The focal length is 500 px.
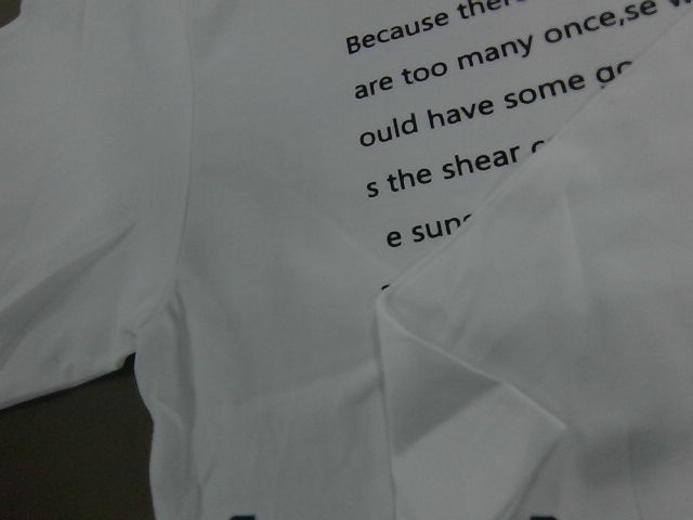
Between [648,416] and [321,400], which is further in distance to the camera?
[321,400]

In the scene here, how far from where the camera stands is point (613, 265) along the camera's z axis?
0.18 m

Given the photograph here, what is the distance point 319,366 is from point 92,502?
0.379 feet

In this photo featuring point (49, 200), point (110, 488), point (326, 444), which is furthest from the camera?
point (49, 200)

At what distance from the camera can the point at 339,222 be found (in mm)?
208

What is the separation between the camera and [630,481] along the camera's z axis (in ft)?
0.53

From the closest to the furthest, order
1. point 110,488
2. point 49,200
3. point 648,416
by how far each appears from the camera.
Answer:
point 648,416, point 110,488, point 49,200

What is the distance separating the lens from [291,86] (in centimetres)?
22.8

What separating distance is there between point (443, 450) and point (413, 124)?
0.13 metres

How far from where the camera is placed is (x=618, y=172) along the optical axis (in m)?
0.18

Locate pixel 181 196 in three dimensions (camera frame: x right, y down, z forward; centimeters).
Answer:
(-7.6, -2.8, 22.9)

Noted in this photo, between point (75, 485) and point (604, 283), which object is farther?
point (75, 485)

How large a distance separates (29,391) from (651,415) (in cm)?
25.4

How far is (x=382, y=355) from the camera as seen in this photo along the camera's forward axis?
191 mm

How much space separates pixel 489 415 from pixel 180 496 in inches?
4.94

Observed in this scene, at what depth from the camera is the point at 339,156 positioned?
0.703 feet

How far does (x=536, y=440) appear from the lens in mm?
171

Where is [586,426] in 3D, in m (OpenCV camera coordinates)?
(0.080, 0.056, 0.168)

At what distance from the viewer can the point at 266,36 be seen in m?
0.24

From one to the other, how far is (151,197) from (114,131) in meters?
0.04

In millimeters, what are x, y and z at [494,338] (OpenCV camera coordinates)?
(53, 29, 182)

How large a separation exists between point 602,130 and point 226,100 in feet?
0.53
